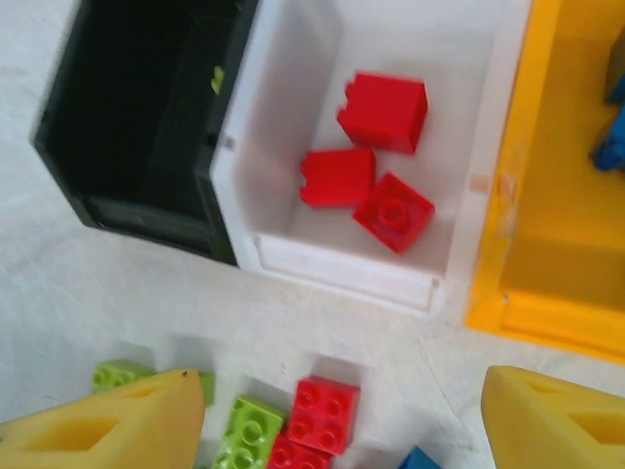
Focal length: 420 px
Would the orange-yellow bin at (571, 231) be on the right or left hand side of a person facing the camera head-on? Answer: left
If this photo were placed immediately to the left of another photo, would the black bin at (131, 122) be closer to the join than to this photo's outer edge? Answer: no
Laying a cloth over one half of the frame, left or right, which half leaves the part of the white bin at (449, 32) covered? Answer: right
